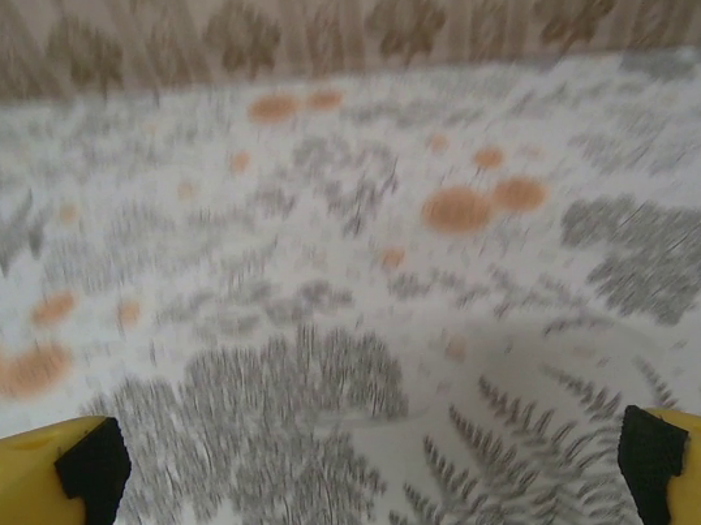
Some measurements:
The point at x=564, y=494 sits 0.197 m from the camera.
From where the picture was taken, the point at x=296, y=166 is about 0.348 m away.
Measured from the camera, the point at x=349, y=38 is 0.431 m away.
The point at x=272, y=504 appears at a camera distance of 0.208 m.
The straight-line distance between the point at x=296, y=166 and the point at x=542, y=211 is 0.163 m.
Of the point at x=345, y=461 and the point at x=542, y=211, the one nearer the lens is the point at x=345, y=461.
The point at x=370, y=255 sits 0.288 m from the camera.
